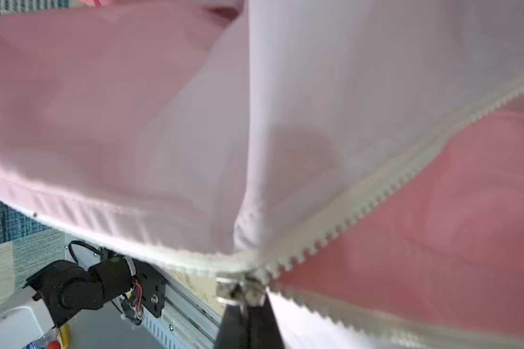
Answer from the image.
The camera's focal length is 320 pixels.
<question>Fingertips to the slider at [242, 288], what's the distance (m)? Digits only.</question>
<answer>0.012</answer>
